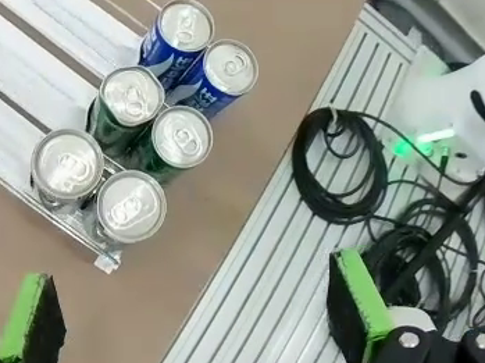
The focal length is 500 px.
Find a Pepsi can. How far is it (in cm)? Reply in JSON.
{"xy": [223, 75], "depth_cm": 43.1}
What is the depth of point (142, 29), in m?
0.574
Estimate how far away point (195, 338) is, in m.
0.641
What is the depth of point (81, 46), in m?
0.538
